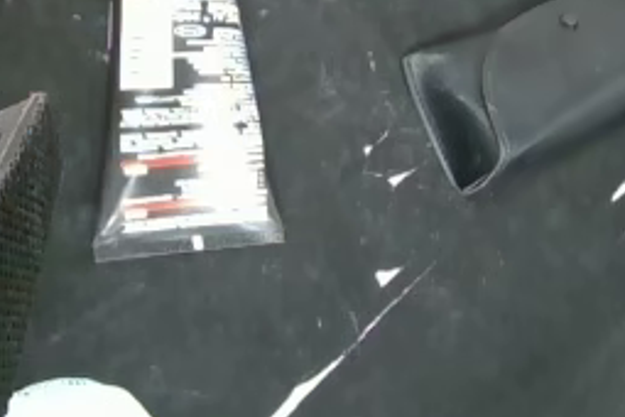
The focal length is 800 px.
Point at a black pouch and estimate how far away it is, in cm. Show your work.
Pixel: (523, 87)
Endpoints: (535, 8), (594, 130)
Span in pixels = sqrt((594 - 535)^2 + (130 - 8)^2) = 136 px
True span: about 6.5 cm
Distance from the camera = focal length * true span / span in pixels = 800 * 6.5 / 136 = 38.2 cm
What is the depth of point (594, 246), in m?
0.381
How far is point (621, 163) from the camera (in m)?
0.407
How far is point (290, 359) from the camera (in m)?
0.307
